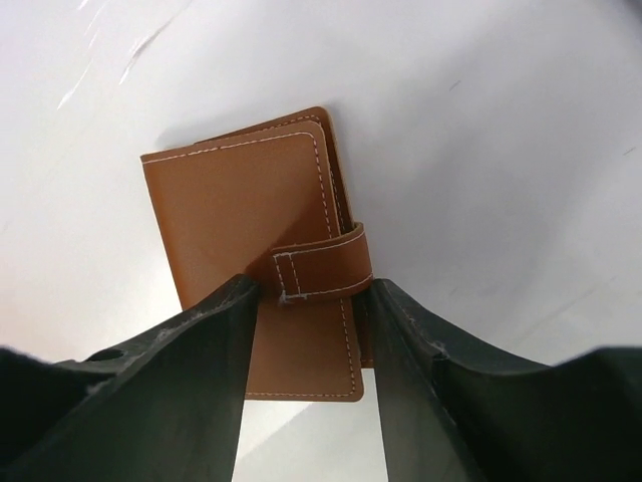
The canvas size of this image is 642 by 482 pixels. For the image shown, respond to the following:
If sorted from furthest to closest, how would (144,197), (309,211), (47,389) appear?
(144,197)
(309,211)
(47,389)

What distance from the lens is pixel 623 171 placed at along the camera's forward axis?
14.4 centimetres

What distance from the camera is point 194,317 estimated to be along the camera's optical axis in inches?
3.81

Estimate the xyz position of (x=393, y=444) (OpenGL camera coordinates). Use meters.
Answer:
(0.020, -0.055, -0.105)

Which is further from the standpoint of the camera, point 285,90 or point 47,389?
point 285,90

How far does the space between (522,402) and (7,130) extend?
21.2 cm

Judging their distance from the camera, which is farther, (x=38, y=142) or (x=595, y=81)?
(x=38, y=142)

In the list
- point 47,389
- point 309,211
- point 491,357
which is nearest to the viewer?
point 47,389

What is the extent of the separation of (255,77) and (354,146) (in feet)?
0.154

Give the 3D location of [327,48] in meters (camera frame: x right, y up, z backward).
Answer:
(0.002, 0.072, -0.146)

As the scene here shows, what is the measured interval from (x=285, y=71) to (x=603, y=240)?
0.456 feet

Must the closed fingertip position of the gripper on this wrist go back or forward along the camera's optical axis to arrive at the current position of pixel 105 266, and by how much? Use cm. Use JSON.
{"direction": "forward", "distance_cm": 2.4}

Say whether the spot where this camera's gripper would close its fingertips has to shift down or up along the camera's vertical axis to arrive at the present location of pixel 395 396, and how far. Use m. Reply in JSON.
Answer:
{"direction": "down", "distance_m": 0.022}

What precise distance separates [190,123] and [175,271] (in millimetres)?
60

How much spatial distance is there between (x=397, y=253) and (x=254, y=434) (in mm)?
109

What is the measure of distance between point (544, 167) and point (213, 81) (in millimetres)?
132

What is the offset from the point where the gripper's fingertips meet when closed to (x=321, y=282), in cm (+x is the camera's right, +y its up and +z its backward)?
(0.3, 0.4, 1.4)

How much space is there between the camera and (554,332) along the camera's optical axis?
15.8 centimetres

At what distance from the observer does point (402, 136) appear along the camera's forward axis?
5.89 inches

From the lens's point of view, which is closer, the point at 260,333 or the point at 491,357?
the point at 491,357

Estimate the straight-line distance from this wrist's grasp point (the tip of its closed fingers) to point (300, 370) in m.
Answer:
0.033

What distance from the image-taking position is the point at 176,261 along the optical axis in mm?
152

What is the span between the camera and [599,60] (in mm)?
139

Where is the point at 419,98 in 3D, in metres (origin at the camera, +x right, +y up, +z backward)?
(0.037, 0.054, -0.146)

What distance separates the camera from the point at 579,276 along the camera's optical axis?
0.153 metres

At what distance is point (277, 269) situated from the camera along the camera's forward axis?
13.8 centimetres

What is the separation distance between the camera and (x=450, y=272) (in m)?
0.158
